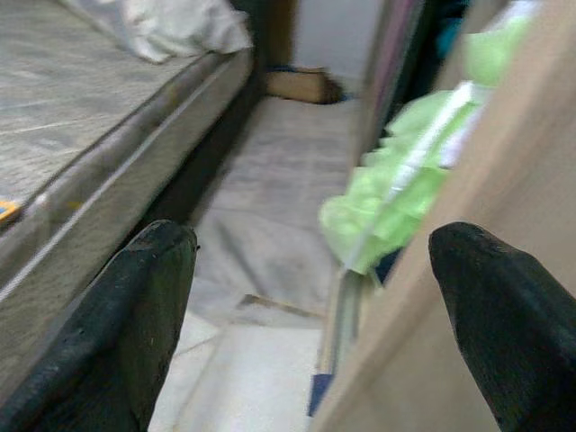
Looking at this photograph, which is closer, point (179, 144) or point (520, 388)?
point (520, 388)

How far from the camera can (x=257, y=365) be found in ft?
2.736

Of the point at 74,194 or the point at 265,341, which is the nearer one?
the point at 74,194

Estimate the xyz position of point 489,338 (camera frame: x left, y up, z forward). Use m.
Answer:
(-0.042, -0.027, 0.076)

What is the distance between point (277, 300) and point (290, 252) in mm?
162

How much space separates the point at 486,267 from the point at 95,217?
28.37 inches

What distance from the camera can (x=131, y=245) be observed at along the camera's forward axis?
0.258 feet

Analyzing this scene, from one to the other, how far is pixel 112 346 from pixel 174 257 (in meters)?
0.027

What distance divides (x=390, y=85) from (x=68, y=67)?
79.5 centimetres

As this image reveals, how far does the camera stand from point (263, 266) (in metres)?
1.018

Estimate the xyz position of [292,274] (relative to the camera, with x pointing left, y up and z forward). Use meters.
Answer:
(-0.013, -0.175, 1.011)

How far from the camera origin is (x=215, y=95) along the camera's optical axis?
1125mm

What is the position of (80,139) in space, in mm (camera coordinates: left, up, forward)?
(384, 133, 677)

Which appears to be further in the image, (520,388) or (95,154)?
(95,154)

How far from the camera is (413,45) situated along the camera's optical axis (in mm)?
871

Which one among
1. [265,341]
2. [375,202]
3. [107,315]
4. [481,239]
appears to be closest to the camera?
[107,315]

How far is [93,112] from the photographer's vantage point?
2.464 feet

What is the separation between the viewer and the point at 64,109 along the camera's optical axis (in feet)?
2.452

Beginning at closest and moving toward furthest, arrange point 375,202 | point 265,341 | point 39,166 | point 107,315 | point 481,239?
1. point 107,315
2. point 481,239
3. point 39,166
4. point 375,202
5. point 265,341

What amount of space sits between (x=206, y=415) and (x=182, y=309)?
0.781 meters

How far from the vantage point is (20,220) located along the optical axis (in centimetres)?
52.9

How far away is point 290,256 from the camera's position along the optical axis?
1058 mm

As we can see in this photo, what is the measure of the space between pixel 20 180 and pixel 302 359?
0.669 metres
